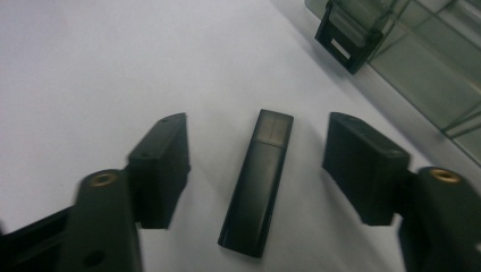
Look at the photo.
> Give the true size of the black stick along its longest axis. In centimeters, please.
About 6.0 centimeters
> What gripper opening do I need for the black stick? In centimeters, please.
About 1.6 centimeters
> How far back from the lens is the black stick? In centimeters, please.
About 10.2 centimeters
